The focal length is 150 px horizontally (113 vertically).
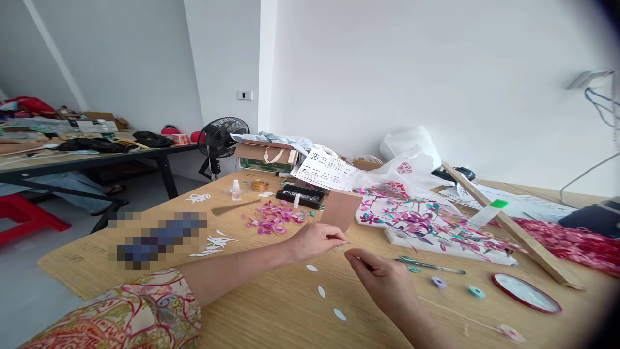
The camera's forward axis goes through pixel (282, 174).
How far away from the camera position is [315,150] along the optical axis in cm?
80.4

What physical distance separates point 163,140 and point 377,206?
1478 millimetres

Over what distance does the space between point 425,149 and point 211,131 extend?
4.282ft

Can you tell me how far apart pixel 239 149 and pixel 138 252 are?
24.40 inches

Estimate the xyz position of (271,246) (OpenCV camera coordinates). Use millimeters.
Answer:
(-18, 152, 240)

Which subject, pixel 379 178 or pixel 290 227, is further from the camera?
pixel 379 178

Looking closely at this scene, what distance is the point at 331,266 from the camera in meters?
0.313

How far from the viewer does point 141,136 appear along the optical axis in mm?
1149

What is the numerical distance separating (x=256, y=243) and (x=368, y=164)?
73.4 centimetres

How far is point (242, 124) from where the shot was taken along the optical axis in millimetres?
1109

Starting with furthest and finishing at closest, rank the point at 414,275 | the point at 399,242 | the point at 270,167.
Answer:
1. the point at 270,167
2. the point at 399,242
3. the point at 414,275

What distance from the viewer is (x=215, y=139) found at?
1.036m

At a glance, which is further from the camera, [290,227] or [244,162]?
[244,162]

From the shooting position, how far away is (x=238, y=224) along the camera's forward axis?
1.356 ft

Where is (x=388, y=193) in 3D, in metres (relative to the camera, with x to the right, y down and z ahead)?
(0.475, 0.116, 0.685)

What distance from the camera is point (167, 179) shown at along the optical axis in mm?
1235

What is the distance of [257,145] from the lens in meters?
0.734

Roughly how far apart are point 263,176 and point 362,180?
437 millimetres

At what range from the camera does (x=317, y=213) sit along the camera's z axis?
0.484 metres

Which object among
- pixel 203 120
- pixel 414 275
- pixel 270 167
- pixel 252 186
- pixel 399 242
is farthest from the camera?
pixel 203 120

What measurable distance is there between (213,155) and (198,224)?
95.4 centimetres

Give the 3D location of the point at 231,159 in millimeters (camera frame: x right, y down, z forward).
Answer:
(-467, -173, 1385)
